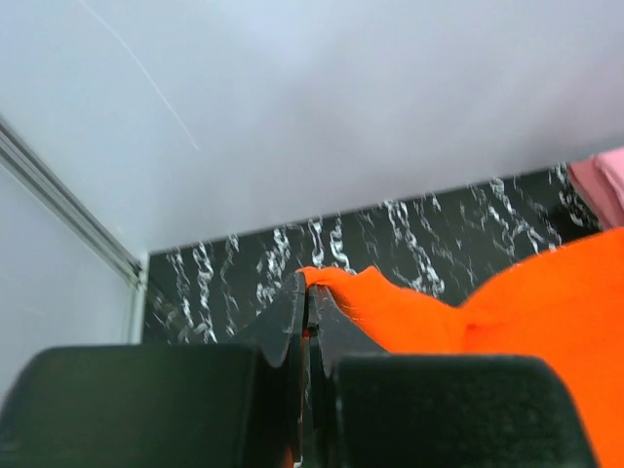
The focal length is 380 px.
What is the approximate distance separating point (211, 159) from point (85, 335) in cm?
34.7

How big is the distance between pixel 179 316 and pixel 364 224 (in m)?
0.384

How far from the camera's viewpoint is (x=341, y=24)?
46.3 centimetres

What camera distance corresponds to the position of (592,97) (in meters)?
0.632

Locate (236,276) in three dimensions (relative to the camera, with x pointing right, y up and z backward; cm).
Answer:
(-14.4, -7.3, -71.3)

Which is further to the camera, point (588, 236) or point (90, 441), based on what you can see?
point (588, 236)

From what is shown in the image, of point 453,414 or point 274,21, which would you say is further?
point 274,21

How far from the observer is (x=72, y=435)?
29 mm

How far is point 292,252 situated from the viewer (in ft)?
2.399

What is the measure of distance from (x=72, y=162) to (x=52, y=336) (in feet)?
0.829

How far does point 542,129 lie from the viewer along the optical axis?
2.222 feet

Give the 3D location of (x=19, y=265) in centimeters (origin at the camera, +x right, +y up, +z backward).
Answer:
(-38.7, -3.7, -49.5)

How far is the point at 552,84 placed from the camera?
1.945 ft

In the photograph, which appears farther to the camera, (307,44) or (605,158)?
(605,158)

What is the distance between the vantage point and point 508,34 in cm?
51.0

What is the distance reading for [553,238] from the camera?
2.237ft

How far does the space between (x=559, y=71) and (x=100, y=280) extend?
0.832m
